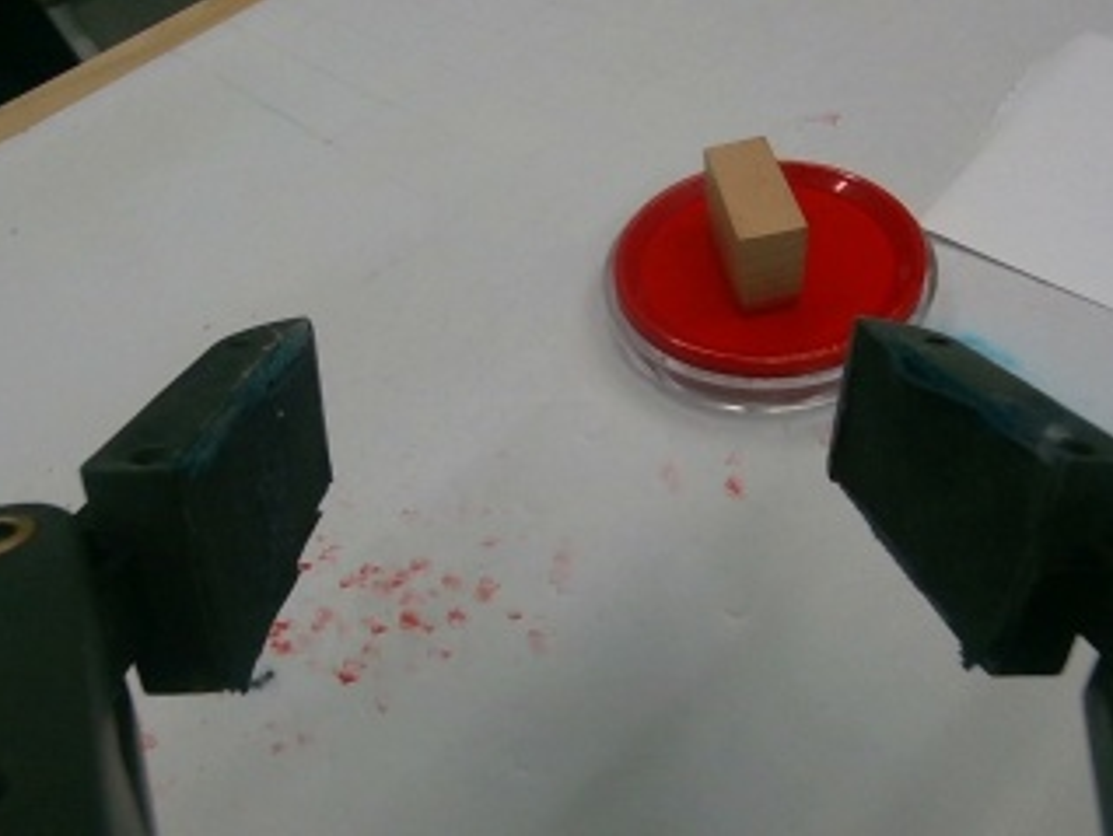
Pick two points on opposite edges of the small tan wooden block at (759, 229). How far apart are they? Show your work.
Actual span ≈ 3.9 cm
Edge pixels: (738, 144), (778, 304)
Apparent span = sqrt((778 - 738)^2 + (304 - 144)^2) = 165 px
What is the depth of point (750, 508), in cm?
16.5
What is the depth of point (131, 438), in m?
0.076
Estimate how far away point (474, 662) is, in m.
0.154
